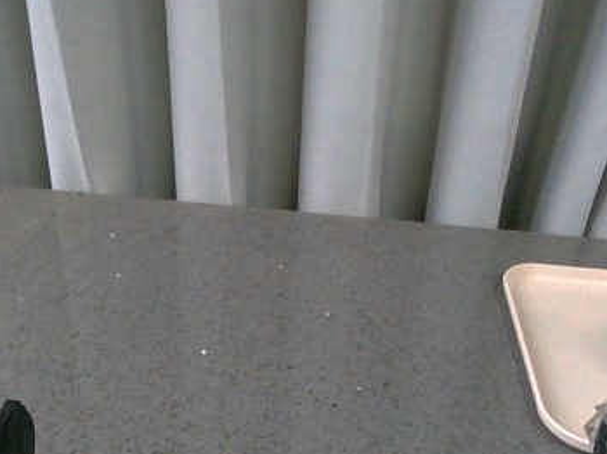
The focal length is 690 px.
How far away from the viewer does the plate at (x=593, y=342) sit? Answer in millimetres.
~539 millimetres

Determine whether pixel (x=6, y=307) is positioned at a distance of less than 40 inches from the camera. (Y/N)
Y

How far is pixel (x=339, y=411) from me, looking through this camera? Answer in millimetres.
~448 millimetres

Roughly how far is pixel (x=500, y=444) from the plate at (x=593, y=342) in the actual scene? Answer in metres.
~0.152 metres

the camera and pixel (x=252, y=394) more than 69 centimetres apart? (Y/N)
N

